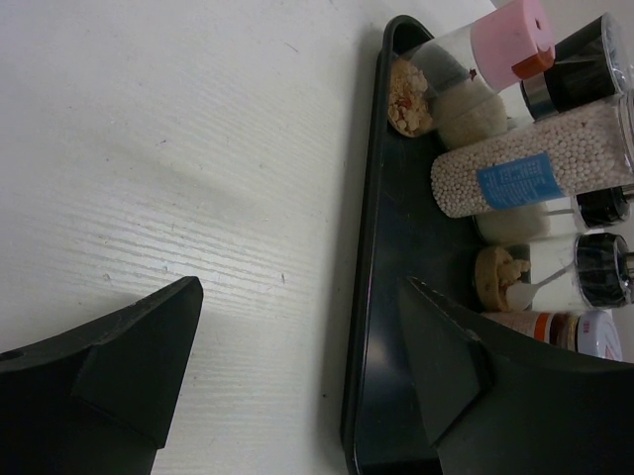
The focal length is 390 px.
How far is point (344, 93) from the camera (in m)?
0.274
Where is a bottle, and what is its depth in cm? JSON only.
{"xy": [588, 333], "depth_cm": 26.6}
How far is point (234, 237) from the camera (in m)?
0.202
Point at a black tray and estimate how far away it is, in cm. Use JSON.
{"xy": [408, 237], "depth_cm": 29.9}
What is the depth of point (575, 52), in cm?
26.0
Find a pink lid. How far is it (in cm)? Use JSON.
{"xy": [511, 40], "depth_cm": 22.9}
